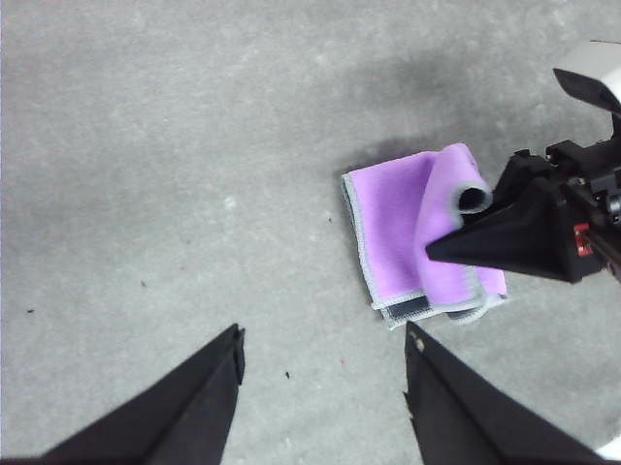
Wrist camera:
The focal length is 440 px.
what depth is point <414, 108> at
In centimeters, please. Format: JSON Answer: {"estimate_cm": 39.0}
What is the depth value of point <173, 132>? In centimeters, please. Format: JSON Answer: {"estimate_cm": 34.1}
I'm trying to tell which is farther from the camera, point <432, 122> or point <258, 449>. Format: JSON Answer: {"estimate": "point <432, 122>"}
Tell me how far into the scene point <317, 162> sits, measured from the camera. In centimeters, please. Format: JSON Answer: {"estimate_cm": 36.4}
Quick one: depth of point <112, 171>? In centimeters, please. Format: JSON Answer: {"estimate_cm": 32.7}
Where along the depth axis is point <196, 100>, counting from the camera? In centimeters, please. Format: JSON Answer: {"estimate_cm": 34.8}
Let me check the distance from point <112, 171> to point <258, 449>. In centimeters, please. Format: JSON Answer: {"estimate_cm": 23.1}
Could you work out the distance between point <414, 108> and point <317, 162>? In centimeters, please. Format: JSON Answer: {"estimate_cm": 10.3}
